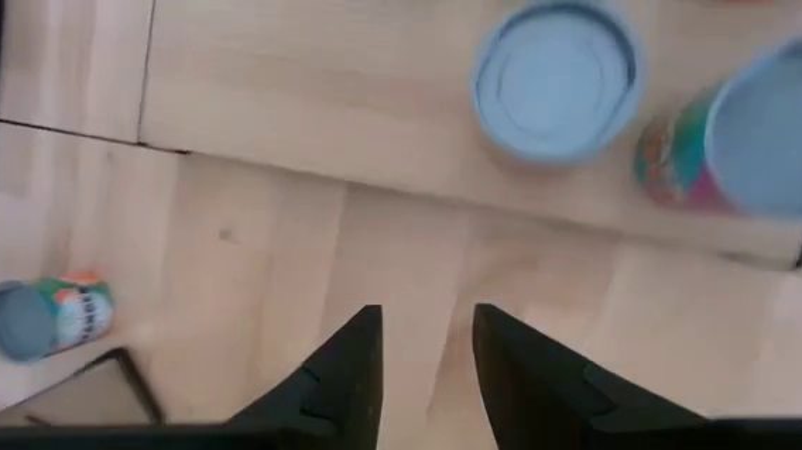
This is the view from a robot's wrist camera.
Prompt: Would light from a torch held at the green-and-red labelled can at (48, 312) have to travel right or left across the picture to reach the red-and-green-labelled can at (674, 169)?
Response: right

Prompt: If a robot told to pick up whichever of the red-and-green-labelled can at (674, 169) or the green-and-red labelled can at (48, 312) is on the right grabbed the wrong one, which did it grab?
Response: the green-and-red labelled can

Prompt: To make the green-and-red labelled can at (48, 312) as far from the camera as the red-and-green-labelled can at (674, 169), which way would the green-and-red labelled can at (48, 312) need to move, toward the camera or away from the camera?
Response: toward the camera

